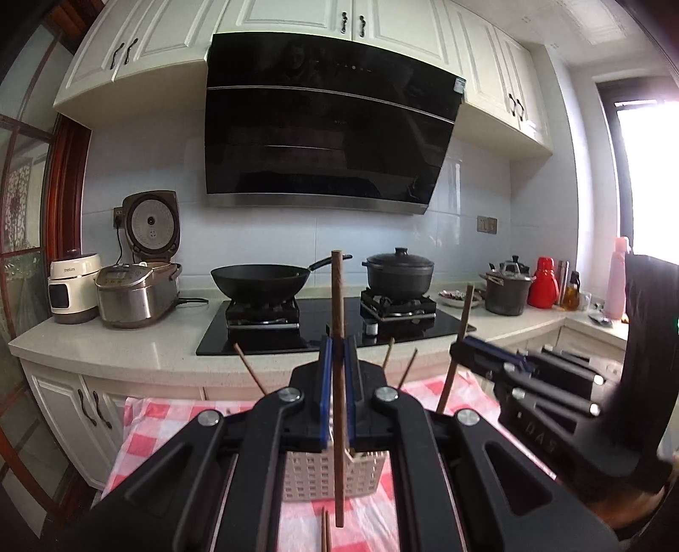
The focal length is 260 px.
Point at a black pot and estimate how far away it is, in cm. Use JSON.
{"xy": [402, 277], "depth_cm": 79.7}
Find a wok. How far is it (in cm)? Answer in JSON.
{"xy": [255, 284], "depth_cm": 67.0}
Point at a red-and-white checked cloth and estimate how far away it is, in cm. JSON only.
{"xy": [152, 420], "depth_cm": 38.8}
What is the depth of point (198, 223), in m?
0.94
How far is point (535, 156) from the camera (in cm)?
108.9
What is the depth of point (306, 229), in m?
1.07
